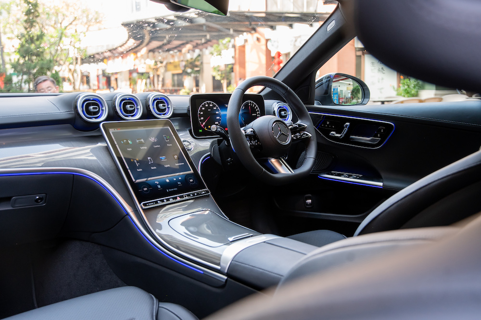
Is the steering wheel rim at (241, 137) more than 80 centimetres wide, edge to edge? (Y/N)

N

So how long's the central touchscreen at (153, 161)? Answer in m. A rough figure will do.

About 0.32 metres.

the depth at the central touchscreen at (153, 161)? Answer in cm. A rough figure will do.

Close to 175 centimetres.

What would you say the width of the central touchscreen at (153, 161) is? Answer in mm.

My estimate is 207 millimetres.

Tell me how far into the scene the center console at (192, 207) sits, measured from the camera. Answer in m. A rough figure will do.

Close to 1.73 metres.

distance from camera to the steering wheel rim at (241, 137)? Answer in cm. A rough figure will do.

It's roughly 169 centimetres from the lens.

